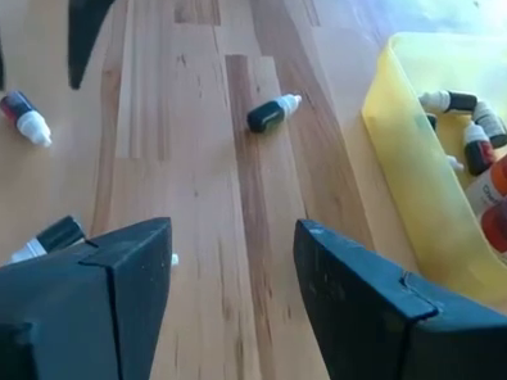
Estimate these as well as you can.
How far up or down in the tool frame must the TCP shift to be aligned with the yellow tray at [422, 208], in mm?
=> down: 66 mm
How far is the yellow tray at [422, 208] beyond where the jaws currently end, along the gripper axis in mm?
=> approximately 147 mm
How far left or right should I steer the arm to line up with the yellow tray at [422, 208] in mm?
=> right: 135 mm
